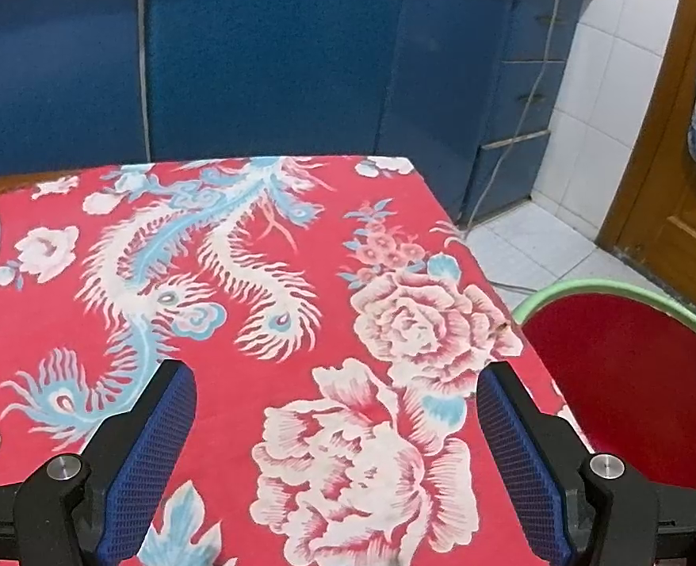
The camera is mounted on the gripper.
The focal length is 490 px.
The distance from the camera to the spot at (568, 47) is 124.4 centimetres.
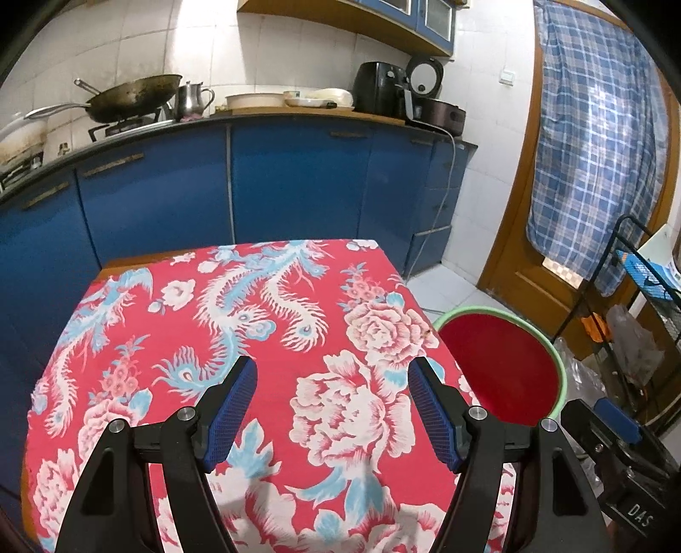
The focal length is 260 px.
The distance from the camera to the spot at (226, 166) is 55.2 centimetres.
